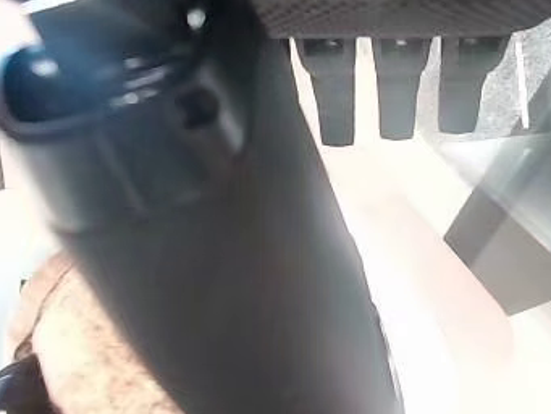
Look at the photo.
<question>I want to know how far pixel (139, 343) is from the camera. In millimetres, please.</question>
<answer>77 millimetres</answer>
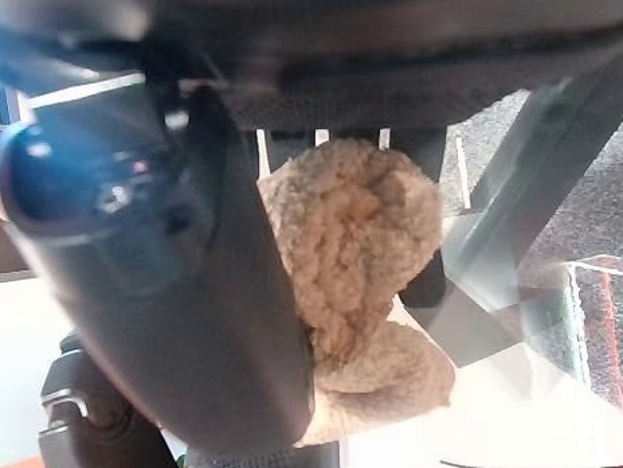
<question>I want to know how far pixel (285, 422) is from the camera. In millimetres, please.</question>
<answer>86 millimetres</answer>
